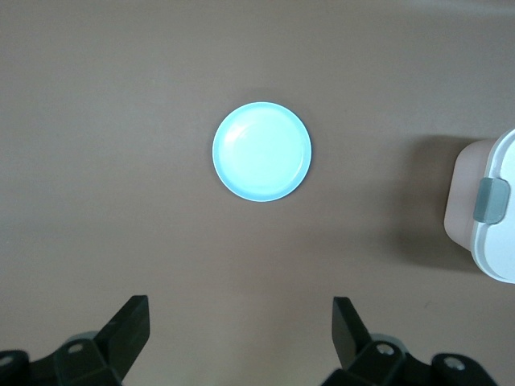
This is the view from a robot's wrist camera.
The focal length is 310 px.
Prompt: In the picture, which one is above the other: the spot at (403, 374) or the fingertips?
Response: In the picture, the fingertips are above the spot at (403, 374).

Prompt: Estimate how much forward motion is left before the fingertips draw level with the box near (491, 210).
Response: The box near (491, 210): 278 mm.

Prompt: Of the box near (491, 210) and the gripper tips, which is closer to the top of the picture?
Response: The box near (491, 210) is closer to the top edge than the gripper tips.

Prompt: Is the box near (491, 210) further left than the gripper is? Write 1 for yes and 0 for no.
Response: 0

